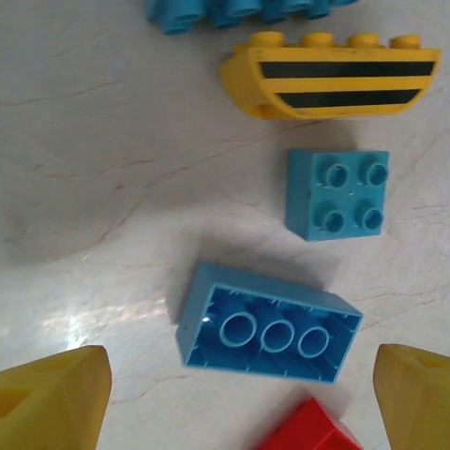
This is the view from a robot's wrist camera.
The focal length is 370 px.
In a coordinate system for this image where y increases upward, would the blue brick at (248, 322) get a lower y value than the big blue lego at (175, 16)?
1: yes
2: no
1
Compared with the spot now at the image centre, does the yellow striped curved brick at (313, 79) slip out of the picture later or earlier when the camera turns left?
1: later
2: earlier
2
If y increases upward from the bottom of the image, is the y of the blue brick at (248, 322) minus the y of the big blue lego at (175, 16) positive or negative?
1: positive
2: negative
2
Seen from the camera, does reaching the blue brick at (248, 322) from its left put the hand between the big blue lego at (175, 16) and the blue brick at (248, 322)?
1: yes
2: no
1
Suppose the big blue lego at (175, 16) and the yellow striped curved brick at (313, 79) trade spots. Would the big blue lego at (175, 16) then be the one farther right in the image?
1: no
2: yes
2
